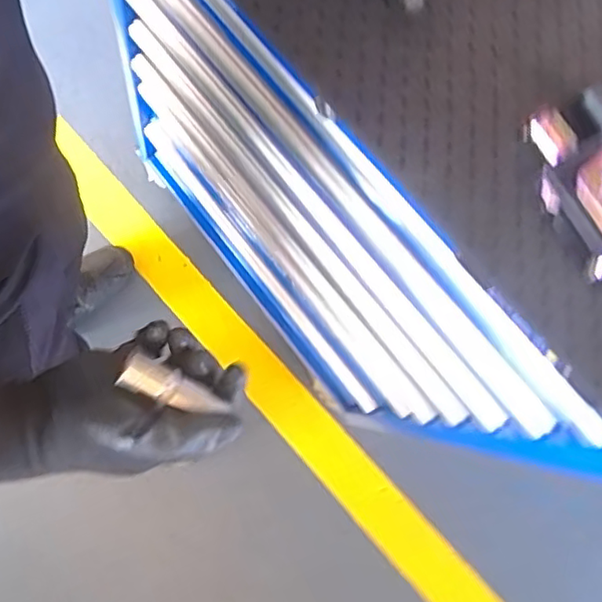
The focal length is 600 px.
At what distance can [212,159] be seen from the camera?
0.804 m

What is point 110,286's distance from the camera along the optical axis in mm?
1313

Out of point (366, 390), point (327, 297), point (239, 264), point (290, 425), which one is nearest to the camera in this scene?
point (327, 297)

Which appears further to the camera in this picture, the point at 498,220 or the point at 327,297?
the point at 327,297

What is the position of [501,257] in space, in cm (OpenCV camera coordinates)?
(12.7, -3.2, 42.9)

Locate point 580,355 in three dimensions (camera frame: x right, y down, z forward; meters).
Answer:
(0.173, 0.030, 0.438)

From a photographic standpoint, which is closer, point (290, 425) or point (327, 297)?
point (327, 297)

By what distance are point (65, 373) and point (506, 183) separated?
32.5 centimetres

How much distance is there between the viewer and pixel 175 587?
134.6 centimetres

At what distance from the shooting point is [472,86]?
444mm

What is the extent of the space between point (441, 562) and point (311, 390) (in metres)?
0.423

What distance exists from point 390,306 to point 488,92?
26.4cm

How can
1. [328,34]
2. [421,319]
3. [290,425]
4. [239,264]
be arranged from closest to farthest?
[328,34]
[421,319]
[239,264]
[290,425]

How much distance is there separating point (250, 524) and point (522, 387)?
3.336ft

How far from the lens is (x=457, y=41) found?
1.478ft

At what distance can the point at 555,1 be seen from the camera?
0.467 metres

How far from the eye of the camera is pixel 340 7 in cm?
43.9

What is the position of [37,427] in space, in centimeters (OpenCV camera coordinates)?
(-16.2, 7.7, 35.8)

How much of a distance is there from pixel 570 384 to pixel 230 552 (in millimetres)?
1110

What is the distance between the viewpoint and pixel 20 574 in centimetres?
120.8

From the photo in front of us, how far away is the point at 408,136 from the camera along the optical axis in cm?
43.1

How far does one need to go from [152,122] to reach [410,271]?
2.048 feet

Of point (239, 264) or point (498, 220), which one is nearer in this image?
point (498, 220)
